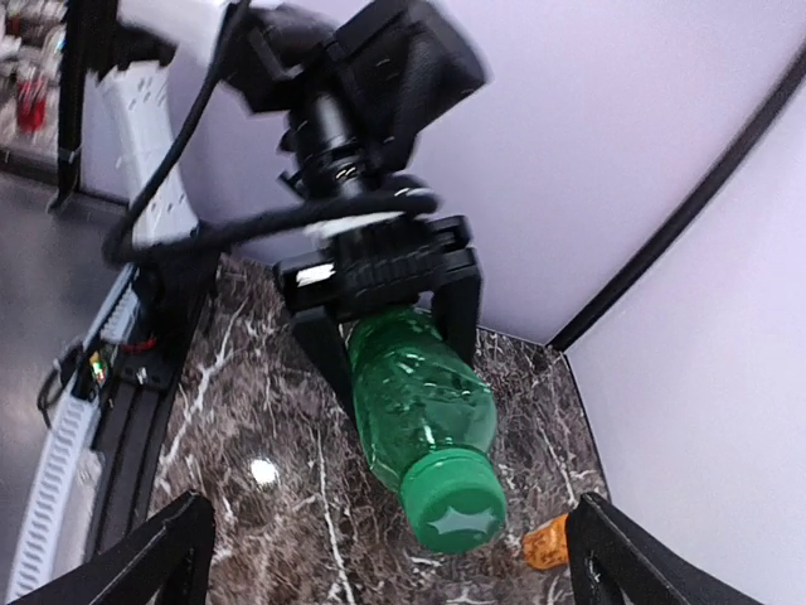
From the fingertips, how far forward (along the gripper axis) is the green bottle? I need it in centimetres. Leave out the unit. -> 6
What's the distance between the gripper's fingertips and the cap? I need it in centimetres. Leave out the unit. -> 2
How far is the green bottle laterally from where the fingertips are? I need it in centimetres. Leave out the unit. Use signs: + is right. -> 1
